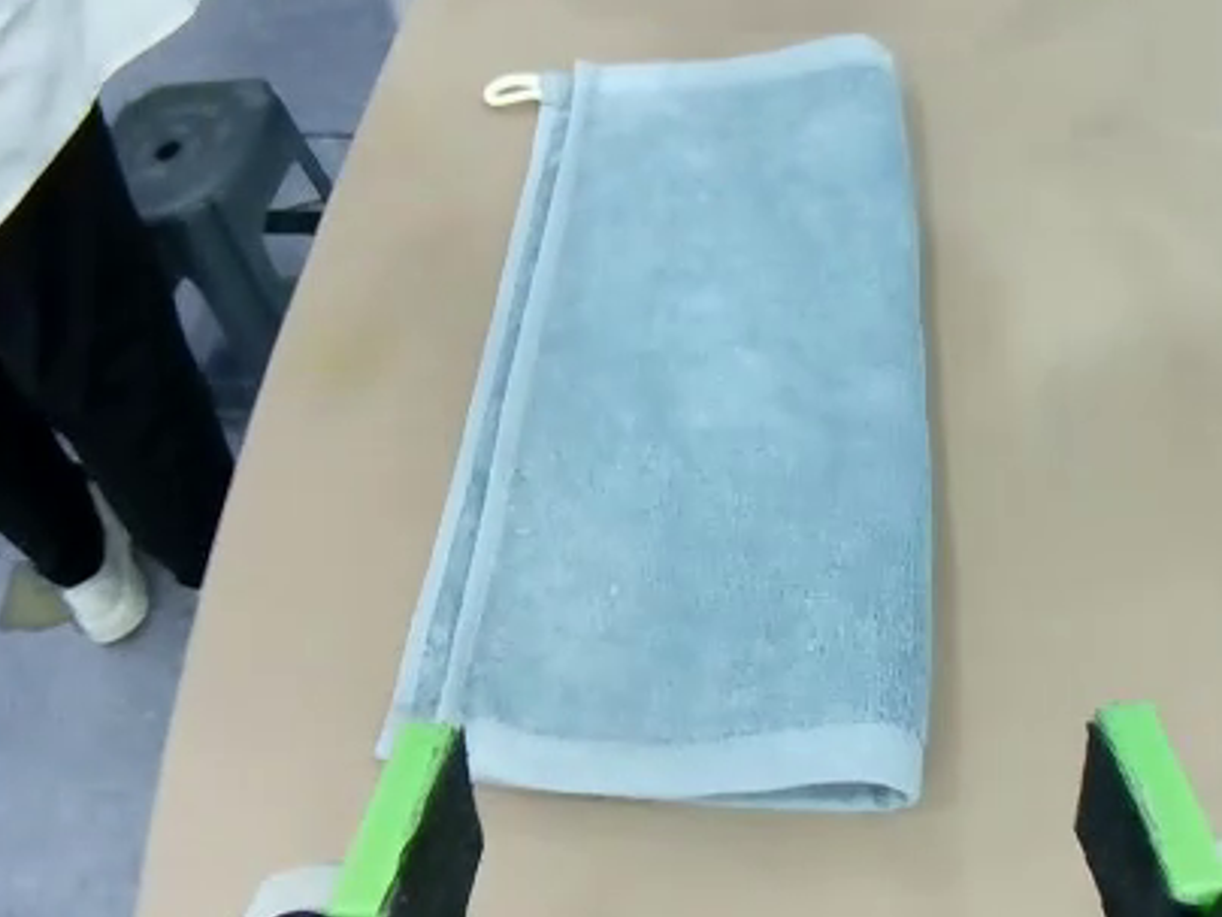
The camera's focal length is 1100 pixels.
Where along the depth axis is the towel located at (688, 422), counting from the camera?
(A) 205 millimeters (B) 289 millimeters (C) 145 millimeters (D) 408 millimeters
D
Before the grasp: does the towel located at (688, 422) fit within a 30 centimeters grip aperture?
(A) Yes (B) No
A
